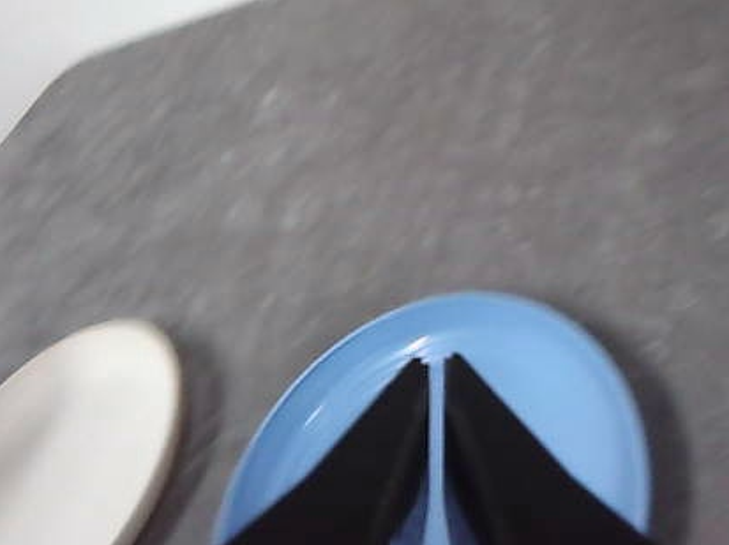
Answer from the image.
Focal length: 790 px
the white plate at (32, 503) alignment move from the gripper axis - left: 23cm, then down: 26cm
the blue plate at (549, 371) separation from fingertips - 24cm
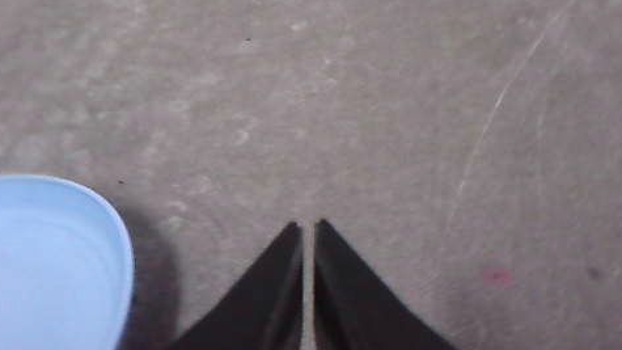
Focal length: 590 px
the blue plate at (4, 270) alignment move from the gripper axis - left: 15cm, then down: 11cm
